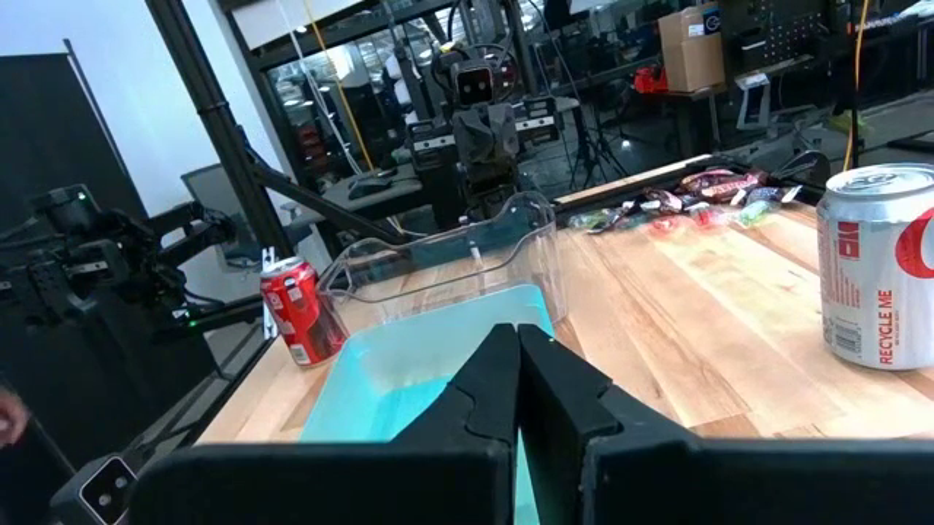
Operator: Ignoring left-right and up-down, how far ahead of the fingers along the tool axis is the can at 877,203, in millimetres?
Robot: 168 millimetres
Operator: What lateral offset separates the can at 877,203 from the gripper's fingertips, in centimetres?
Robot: Right 21.8 centimetres
